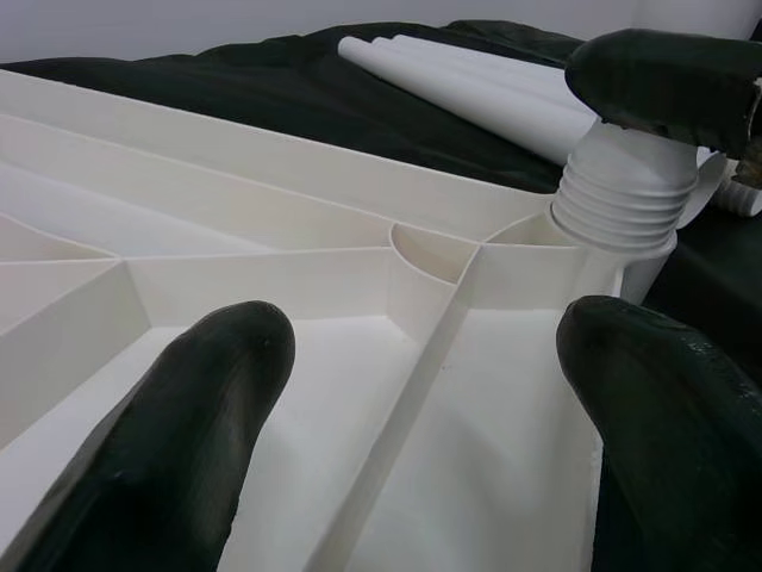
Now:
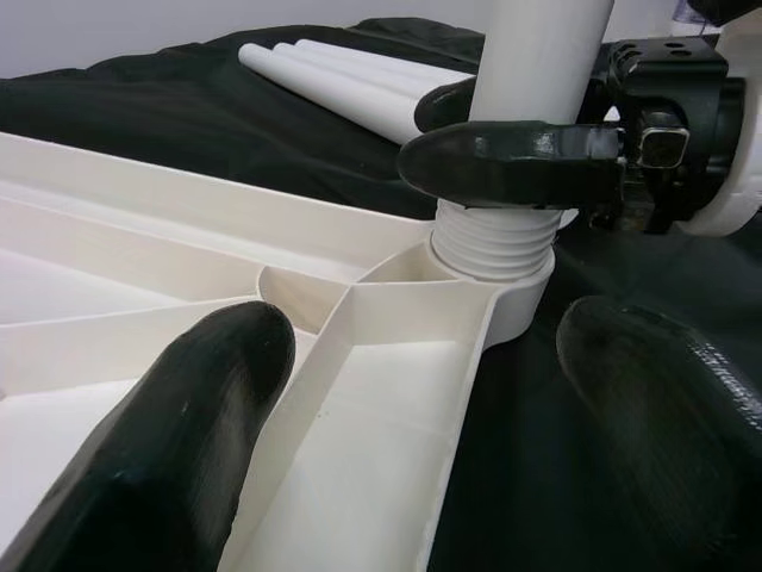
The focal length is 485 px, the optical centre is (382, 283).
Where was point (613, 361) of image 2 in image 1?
on the gripper
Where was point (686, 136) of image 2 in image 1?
out of view
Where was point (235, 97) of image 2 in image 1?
[335, 86]
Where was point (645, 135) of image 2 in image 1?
out of view
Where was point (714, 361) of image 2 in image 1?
on the gripper
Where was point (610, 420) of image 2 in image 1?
on the gripper
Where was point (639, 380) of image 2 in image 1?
on the gripper
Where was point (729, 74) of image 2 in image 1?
out of view
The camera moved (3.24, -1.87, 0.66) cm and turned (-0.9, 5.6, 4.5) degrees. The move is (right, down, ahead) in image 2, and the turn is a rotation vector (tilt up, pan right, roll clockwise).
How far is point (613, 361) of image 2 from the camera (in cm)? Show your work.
Match in image 1: it moves with the camera, so can't triangulate
Depth by eye ≈ 8.2 cm
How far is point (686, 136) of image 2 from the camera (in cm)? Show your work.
Match in image 1: out of view, so can't triangulate
Depth by eye ≈ 14.0 cm
